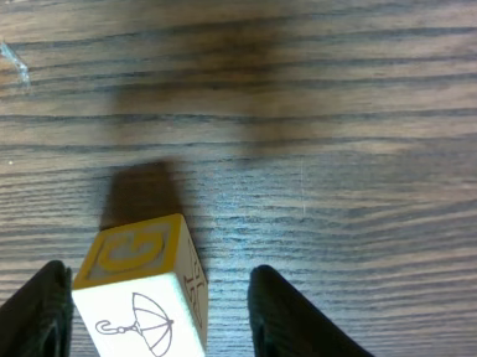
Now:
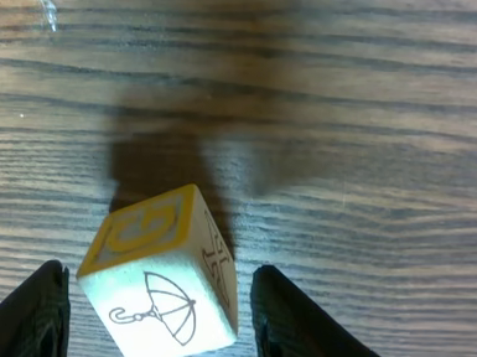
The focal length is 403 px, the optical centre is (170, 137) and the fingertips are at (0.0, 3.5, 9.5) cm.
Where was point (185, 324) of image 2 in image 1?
[162, 340]
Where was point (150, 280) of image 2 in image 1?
[136, 300]
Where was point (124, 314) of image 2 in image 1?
[109, 326]
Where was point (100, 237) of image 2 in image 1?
[92, 254]
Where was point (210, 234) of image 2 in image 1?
[190, 261]
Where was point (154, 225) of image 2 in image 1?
[143, 249]
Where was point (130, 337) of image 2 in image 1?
[112, 347]
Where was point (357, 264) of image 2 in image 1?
[326, 262]
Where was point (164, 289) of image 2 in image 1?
[147, 308]
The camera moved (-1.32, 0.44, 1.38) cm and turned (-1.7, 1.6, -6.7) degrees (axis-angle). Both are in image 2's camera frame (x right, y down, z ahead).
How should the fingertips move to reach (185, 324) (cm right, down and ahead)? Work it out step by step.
In image 1: (162, 340)
Lens distortion: small
Corrected for the turn = (162, 340) rotated by (1.7, -1.6, 6.7) degrees = (128, 323)
Disparity in x = 128 - 185 = -57 px
Pixels from centre = 128 - 170 = -42 px
Depth = (focal length · move right - pixels from centre · move ahead) / disparity = (403 · (-1.32) - (-42) · 1.38) / (-57) = (-531.96 - (-57.96)) / (-57) = -474 / (-57) = 8.3 cm
Right of the camera = (x - centre x) · depth / focal length = (185 - 170) · 8.3 / 403 = 0.3 cm
Down from the camera = (y - centre y) · depth / focal length = (324 - 137) · 8.3 / 403 = 3.9 cm
Offset = (right, down, depth) - fingertips = (0.3, 3.9, 8.3) - (0.0, 3.5, 9.5) = (0.3, 0.4, -1.2) cm
Would closing now pinch that exact spot? yes
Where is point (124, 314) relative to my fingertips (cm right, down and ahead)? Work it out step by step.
In image 1: (109, 326)
Lens distortion: small
Corrected for the turn = (109, 326) rotated by (1.7, -1.6, 6.7) degrees = (78, 304)
Disparity in x = 78 - 124 = -46 px
Pixels from centre = 78 - 170 = -92 px
Depth = (focal length · move right - pixels from centre · move ahead) / disparity = (403 · (-1.32) - (-92) · 1.38) / (-46) = (-531.96 - (-126.96)) / (-46) = -405 / (-46) = 8.8 cm
Right of the camera = (x - centre x) · depth / focal length = (124 - 170) · 8.8 / 403 = -1.0 cm
Down from the camera = (y - centre y) · depth / focal length = (314 - 137) · 8.8 / 403 = 3.9 cm
Offset = (right, down, depth) - fingertips = (-1.0, 3.9, 8.8) - (0.0, 3.5, 9.5) = (-1.0, 0.4, -0.7) cm
Would closing now pinch that exact spot? yes
